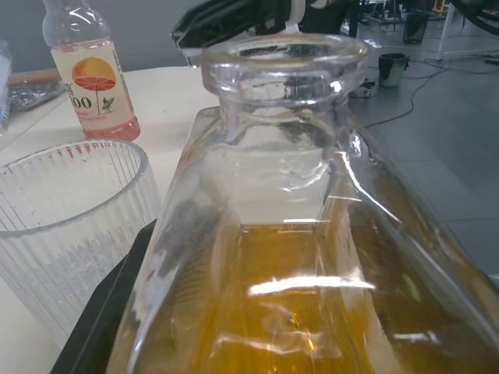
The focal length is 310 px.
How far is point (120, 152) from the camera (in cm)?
15.0
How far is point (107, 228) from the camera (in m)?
0.107
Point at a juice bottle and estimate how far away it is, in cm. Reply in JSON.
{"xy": [76, 34], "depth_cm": 28.9}
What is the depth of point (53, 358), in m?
0.156
